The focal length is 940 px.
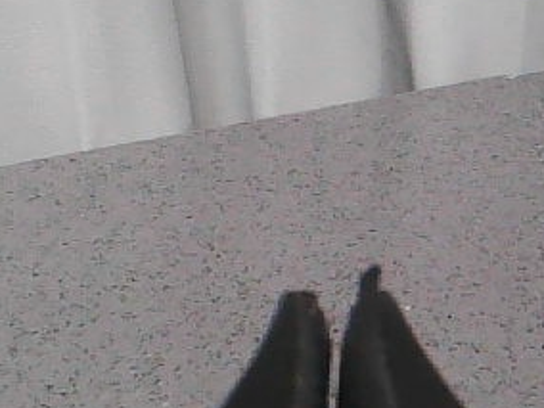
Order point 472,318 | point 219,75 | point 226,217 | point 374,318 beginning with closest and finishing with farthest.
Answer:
point 374,318 → point 472,318 → point 226,217 → point 219,75

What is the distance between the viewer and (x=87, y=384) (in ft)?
1.43

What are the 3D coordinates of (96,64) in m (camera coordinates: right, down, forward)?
(-0.101, -0.081, 0.549)

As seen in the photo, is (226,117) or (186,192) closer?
(186,192)

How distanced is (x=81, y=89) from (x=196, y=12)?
8.5 cm

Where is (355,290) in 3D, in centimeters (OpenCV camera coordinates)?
(4.1, 4.2, 47.3)

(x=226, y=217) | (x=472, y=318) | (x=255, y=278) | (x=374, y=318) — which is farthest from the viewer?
(x=226, y=217)

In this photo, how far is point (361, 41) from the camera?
23.98 inches

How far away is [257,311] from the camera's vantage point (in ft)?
1.53

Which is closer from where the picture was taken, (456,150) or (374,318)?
(374,318)

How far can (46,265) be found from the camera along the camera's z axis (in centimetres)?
50.2

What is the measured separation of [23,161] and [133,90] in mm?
88

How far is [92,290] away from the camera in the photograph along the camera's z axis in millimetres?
485

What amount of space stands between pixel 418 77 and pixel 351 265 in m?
0.20

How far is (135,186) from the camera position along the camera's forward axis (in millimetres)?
554

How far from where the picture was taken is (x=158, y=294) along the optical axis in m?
0.48

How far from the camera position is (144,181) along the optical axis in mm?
559

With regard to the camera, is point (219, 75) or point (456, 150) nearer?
point (456, 150)

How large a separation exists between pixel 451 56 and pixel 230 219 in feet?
0.68

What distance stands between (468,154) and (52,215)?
0.799 ft

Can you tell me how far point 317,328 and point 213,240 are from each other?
1.348 feet

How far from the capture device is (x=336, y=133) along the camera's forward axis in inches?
23.33

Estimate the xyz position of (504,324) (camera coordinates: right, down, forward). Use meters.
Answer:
(0.110, 0.056, 0.448)
